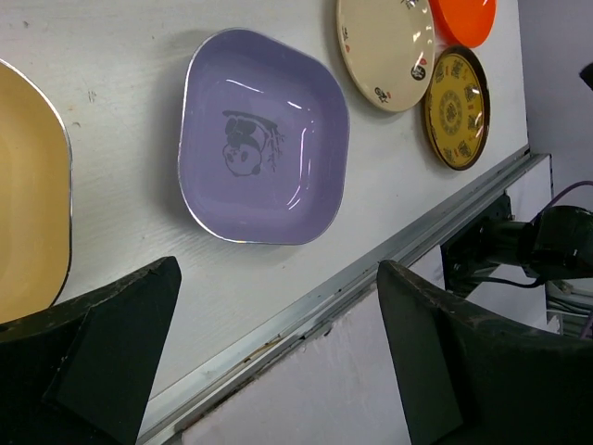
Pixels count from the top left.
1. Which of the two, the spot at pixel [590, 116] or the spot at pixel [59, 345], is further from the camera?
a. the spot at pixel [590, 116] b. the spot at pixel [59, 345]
a.
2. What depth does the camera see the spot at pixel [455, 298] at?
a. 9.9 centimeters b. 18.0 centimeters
a.
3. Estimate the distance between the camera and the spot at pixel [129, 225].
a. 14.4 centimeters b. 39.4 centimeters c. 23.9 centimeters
c.
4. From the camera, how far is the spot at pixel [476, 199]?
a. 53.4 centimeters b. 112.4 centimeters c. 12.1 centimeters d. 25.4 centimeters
a.
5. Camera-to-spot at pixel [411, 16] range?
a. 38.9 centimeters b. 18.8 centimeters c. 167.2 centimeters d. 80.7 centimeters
a.
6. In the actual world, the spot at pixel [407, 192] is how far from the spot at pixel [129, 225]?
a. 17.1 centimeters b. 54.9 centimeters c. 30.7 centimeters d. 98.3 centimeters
c.
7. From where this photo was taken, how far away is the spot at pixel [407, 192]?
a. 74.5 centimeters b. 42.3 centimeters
b.
